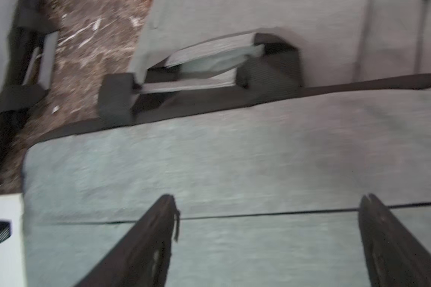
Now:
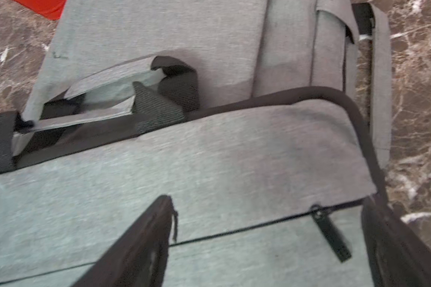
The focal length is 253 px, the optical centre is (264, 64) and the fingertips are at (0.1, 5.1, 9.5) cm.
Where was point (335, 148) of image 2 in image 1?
out of view
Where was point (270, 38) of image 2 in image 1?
[374, 22]
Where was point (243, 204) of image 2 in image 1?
[366, 184]
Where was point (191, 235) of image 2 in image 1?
[309, 206]
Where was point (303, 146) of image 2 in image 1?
out of view
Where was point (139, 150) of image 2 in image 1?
[256, 119]
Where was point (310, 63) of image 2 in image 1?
[416, 51]
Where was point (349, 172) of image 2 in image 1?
out of view
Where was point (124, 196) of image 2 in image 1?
[240, 160]
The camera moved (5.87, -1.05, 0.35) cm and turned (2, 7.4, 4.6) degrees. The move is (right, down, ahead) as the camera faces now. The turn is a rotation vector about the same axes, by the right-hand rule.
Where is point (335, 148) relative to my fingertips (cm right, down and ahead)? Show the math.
In image 1: out of view, so can't triangulate
Depth by eye ≈ 15.3 cm
Right of the camera ≈ 4.3 cm
Down from the camera ≈ 4.7 cm
Offset = (right, down, depth) - fingertips = (4.3, 4.7, 15.3) - (0.1, 5.1, 9.5) = (4.2, -0.4, 5.8) cm
Between the fingers? no
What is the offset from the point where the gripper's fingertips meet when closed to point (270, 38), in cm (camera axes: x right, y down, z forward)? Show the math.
In image 1: (374, 22)
Lens distortion: small
Without the rotation = (374, 22) rotated by (-2, -7.4, -4.6) degrees = (333, 26)
Shift in x = 333 - 270 = 63 px
Pixels from centre = 333 - 264 = 69 px
Depth = (focal length × move right - pixels from centre × move ahead) / shift = (253 × 5.87 - 69 × 0.35) / 63 = (1485.11 - 24.15) / 63 = 1460.96 / 63 = 23.2 cm
Right of the camera ≈ 0.5 cm
Down from the camera ≈ -2.2 cm
Offset = (right, down, depth) - fingertips = (0.5, -2.2, 23.2) - (0.1, 5.1, 9.5) = (0.4, -7.3, 13.7) cm
Between the fingers? no
